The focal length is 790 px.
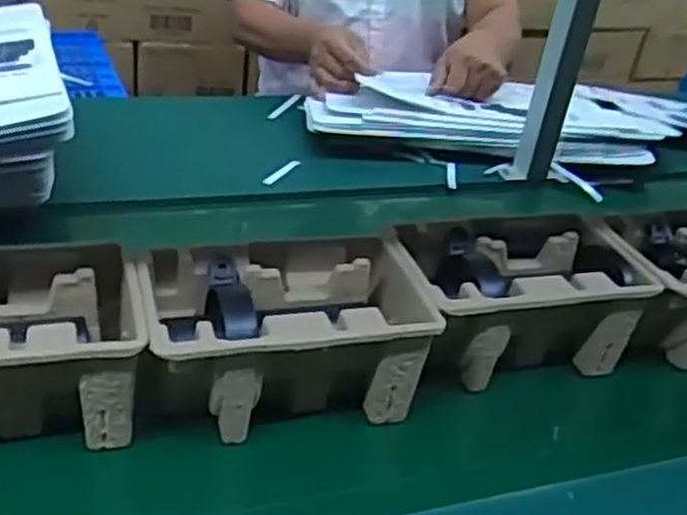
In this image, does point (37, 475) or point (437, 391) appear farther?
point (437, 391)

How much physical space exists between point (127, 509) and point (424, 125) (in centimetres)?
72.7

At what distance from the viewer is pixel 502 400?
2.464ft

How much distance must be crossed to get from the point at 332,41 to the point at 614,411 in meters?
0.71

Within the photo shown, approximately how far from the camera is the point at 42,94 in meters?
0.89

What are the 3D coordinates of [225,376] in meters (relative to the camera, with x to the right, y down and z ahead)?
(-0.088, 0.089, 0.587)

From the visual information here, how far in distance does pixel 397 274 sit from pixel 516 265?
165 mm

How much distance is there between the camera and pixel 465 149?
3.807ft

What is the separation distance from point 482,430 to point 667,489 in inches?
6.47

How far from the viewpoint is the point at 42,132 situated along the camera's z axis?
2.729ft

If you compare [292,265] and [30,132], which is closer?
[292,265]

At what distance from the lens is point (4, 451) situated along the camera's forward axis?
1.990ft

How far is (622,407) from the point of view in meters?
0.80

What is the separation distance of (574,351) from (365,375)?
0.22 metres

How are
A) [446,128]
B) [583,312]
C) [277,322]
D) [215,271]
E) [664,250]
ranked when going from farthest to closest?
[446,128]
[664,250]
[583,312]
[215,271]
[277,322]

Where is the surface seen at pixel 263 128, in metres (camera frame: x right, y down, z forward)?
(-0.116, -0.187, 1.144)

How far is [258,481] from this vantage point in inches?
25.25

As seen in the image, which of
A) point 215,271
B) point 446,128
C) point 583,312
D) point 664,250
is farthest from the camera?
point 446,128

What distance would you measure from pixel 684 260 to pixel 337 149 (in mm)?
517

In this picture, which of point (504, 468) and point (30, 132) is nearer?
point (504, 468)

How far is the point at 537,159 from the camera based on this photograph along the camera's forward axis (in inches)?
44.23

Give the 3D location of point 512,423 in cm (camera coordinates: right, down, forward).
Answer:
(16.0, 15.8, 75.7)

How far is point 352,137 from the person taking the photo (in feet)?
3.73
